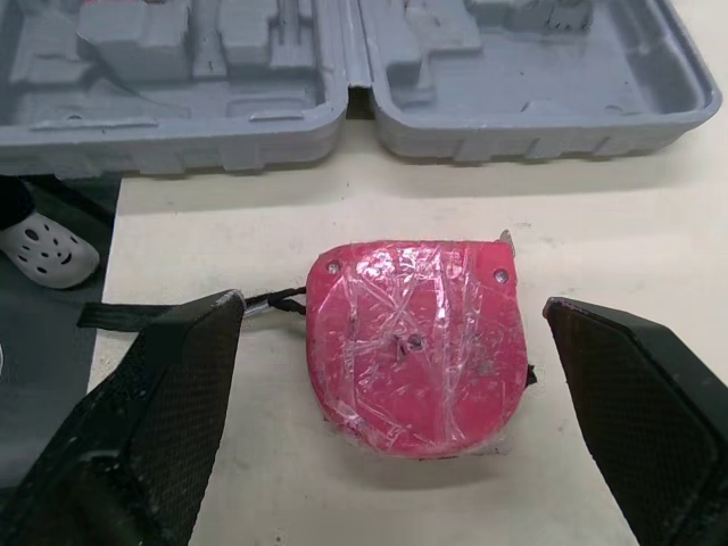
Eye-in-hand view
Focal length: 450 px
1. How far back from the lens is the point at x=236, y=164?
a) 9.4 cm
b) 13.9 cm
b)
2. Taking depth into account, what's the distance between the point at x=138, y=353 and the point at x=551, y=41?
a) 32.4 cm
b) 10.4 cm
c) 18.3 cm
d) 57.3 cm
c)
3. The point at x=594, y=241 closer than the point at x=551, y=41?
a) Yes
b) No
a)
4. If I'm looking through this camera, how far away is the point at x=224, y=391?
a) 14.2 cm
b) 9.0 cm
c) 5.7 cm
b)
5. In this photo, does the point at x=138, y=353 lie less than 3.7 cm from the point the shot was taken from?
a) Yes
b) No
b)
